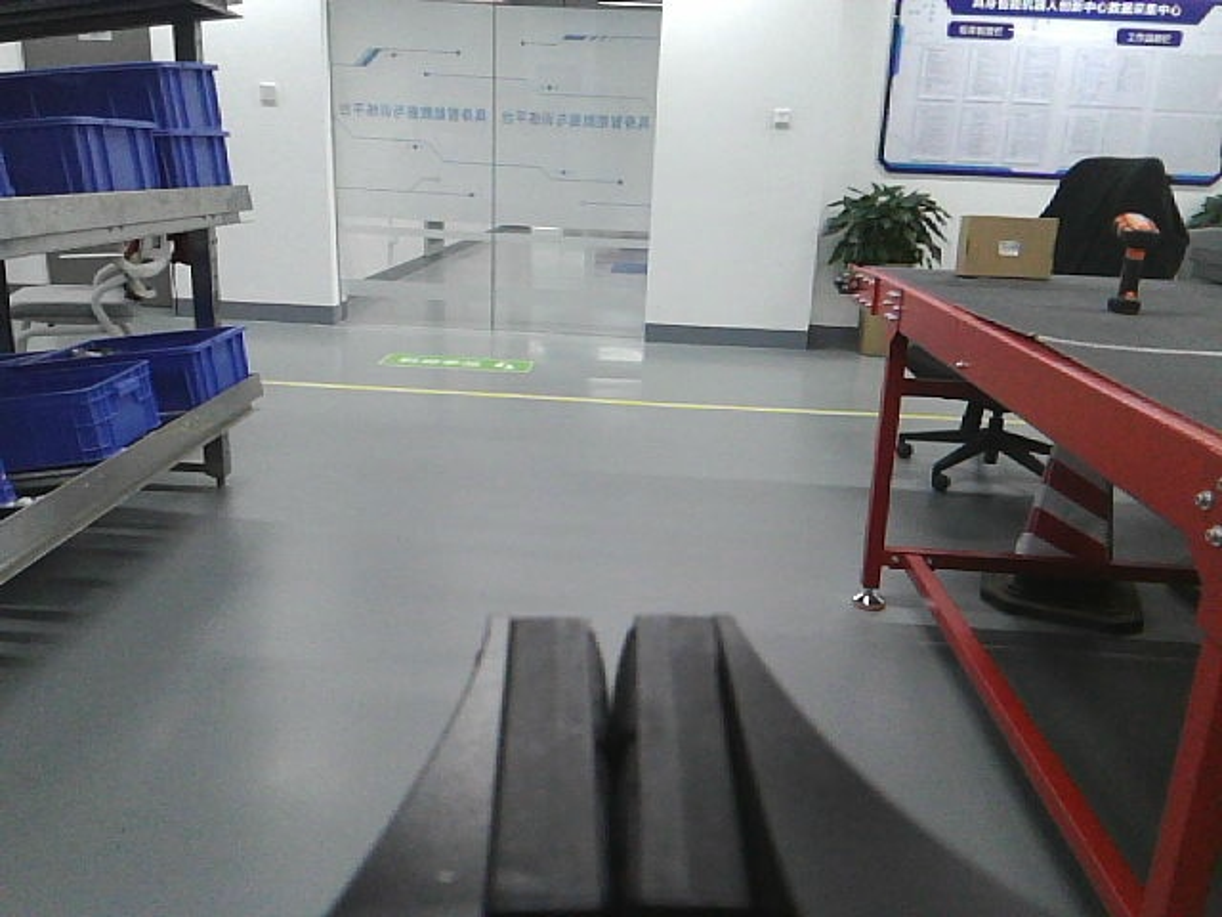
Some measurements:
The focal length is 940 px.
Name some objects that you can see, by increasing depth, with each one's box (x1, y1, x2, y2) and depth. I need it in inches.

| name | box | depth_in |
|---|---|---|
| blue plastic crate | [0, 117, 160, 195] | 73.0 |
| blue plastic crate | [0, 361, 158, 472] | 78.5 |
| red and white traffic cone | [981, 447, 1142, 632] | 88.5 |
| blue plastic crate | [0, 61, 221, 130] | 89.6 |
| blue plastic crate | [155, 130, 231, 187] | 91.7 |
| cardboard box | [955, 216, 1058, 279] | 92.6 |
| metal shelf rack | [0, 0, 262, 583] | 93.3 |
| blue plastic crate | [61, 327, 250, 418] | 94.5 |
| black office chair | [897, 157, 1190, 491] | 126.5 |

